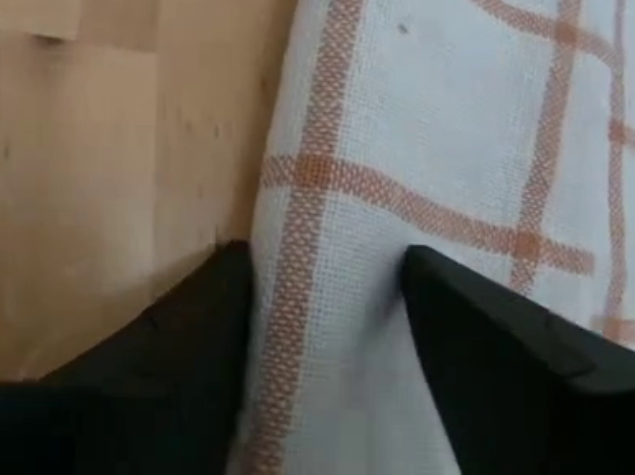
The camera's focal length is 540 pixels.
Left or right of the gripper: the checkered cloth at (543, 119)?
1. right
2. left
1
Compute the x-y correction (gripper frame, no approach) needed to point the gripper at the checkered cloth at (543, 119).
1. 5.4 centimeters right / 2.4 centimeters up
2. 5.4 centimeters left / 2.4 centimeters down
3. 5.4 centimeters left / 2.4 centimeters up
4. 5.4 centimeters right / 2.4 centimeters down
1
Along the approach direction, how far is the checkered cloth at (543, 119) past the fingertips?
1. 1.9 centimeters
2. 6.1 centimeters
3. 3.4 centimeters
3
